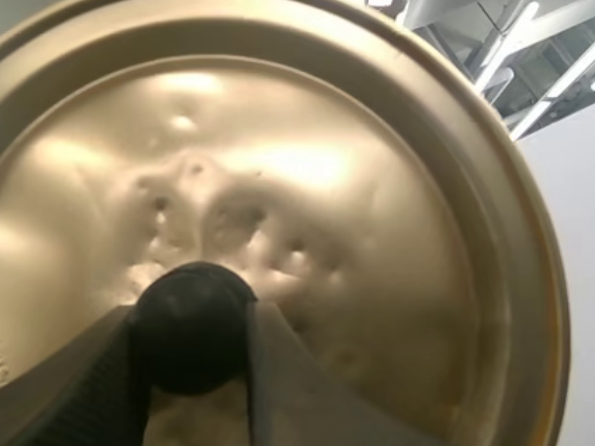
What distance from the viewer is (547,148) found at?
53.7 centimetres

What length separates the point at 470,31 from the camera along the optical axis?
3.759 metres

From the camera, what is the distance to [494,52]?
3.666m

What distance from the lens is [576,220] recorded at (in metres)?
0.517

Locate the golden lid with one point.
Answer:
(217, 220)

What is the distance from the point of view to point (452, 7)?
2653mm

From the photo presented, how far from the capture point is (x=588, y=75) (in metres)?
4.402
